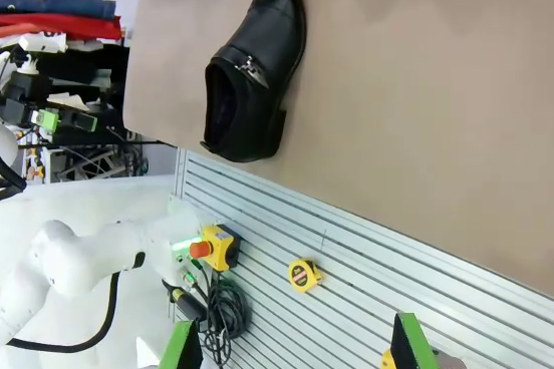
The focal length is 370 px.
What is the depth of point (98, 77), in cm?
149.6
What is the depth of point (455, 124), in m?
0.326
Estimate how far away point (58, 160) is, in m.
2.903
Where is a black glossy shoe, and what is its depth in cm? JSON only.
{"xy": [248, 73], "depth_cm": 41.6}
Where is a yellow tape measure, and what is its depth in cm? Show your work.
Location: (304, 276)
Opposite edges: (295, 262), (311, 287)
Span in pixels = sqrt((311 - 295)**2 + (287 - 262)**2) = 30 px
Physical span ~ 5.6 cm
Depth = focal length * physical span / span in pixels = 370 * 5.6 / 30 = 69.1 cm
